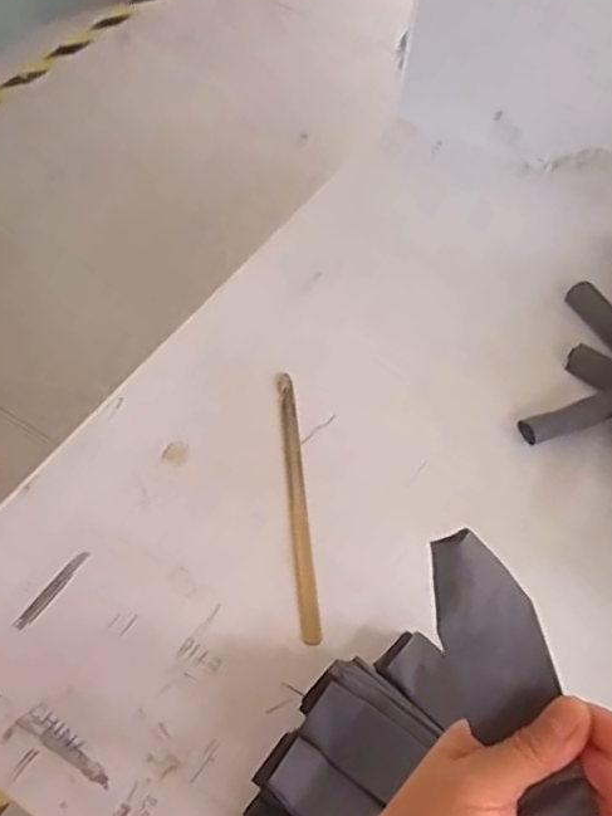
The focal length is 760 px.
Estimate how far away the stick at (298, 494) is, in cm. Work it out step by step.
Edges: (283, 373), (312, 647)
Actual size ~ 24.5 cm
Apparent size = sqrt((312 - 283)**2 + (647 - 373)**2) = 276 px
Depth = focal length * actual size / apparent size = 760 * 24.5 / 276 = 67.5 cm
